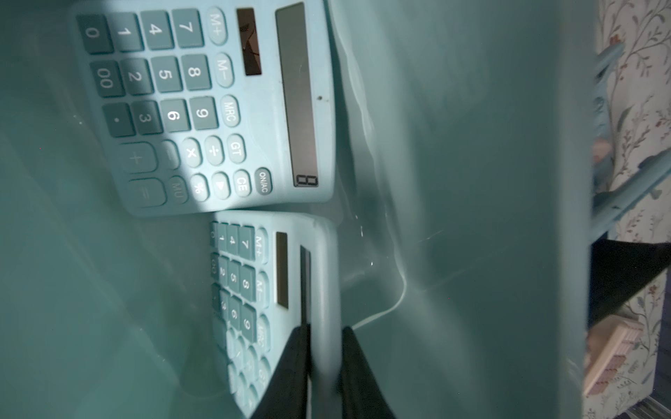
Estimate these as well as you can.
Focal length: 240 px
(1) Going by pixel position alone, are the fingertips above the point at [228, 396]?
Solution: yes
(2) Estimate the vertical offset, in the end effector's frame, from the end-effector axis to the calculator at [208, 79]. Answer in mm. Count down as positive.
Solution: -88
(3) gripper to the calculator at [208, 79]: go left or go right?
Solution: left
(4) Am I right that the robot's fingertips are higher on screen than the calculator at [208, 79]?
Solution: no
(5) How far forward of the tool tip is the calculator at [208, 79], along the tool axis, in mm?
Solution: 92
